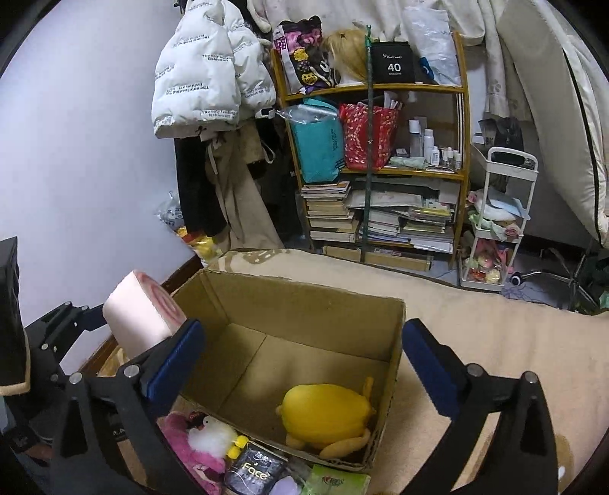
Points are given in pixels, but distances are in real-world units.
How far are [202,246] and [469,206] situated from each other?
114.8 centimetres

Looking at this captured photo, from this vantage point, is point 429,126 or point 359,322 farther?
point 429,126

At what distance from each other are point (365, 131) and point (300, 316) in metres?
0.715

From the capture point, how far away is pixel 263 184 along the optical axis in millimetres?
1019

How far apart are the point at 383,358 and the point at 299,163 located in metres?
0.817

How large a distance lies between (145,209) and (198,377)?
0.959 m

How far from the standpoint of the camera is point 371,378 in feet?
0.695

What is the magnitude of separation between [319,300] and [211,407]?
0.193 meters

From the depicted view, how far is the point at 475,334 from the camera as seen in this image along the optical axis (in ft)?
0.793

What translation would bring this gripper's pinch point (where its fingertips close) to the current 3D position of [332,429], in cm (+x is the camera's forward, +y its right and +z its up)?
(0.9, 2.0, -9.5)

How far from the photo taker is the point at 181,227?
97.7 centimetres

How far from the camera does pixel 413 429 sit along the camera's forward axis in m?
0.173

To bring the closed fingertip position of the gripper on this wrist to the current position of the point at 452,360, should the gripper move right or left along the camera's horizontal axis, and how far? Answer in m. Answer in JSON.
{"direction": "right", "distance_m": 0.053}

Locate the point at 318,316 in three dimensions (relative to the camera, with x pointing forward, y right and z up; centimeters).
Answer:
(24.2, 1.5, -6.8)

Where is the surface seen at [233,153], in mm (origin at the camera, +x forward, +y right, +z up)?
(878, -290, 407)

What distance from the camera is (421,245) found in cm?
89.0

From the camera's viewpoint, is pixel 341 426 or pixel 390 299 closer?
pixel 341 426

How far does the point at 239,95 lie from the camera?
0.621m

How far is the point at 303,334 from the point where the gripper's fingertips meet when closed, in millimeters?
154

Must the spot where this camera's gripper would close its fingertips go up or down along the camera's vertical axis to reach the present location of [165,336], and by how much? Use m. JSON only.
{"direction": "down", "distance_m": 0.022}

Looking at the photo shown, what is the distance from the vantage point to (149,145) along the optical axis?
0.842 meters

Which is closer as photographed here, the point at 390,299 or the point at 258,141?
the point at 390,299

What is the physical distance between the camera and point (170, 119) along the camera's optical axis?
1.672 ft

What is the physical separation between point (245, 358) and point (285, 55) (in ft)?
2.990

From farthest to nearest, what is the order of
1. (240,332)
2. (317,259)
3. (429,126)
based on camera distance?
(429,126) → (317,259) → (240,332)

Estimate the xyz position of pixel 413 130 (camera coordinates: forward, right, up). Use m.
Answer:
(0.724, 0.412, 0.459)

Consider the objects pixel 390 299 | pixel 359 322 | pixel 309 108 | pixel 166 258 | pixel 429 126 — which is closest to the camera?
pixel 390 299
